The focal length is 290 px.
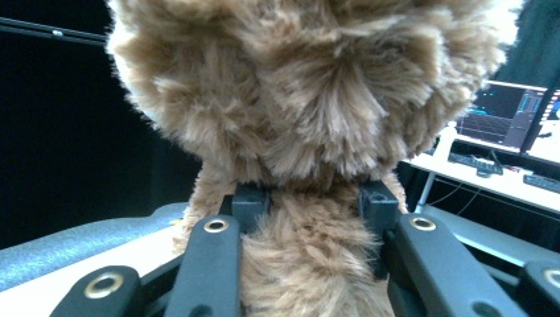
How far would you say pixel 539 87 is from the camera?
1404mm

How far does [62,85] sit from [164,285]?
1338 mm

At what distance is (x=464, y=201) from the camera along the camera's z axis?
177.2cm

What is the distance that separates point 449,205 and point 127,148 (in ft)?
6.264

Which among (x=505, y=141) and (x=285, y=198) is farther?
(x=505, y=141)

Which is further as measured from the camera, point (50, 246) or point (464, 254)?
point (50, 246)

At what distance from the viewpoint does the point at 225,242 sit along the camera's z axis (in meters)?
0.066

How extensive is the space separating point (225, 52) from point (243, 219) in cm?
4.2

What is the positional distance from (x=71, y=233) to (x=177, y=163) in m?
0.597

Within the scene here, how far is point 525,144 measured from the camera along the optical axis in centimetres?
145.3

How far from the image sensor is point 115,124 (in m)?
1.304

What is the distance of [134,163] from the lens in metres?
1.443

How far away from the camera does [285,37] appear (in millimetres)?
57

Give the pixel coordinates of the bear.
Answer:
[311, 99]

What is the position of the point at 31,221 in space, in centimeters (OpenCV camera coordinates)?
(-108.1, 27.4, 123.9)

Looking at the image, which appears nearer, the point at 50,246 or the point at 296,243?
the point at 296,243

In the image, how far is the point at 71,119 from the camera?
46.15 inches

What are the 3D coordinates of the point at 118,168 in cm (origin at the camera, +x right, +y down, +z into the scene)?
(-79.2, 5.0, 140.3)
